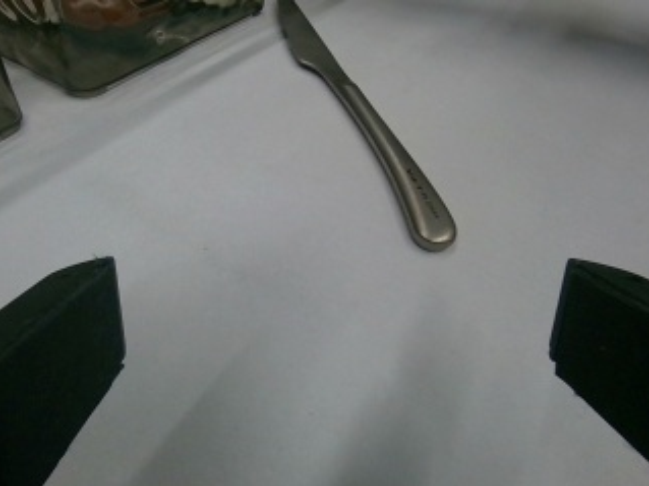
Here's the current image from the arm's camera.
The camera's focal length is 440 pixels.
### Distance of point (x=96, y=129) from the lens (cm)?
Around 18.6 cm.

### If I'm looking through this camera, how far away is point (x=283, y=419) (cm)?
Around 12.2 cm.

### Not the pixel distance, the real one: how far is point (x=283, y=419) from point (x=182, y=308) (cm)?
Around 4.7 cm.

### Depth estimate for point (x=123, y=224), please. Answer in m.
Around 0.155 m.

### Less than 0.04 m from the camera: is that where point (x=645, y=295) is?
No.

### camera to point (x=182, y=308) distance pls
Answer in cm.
Around 13.8 cm.

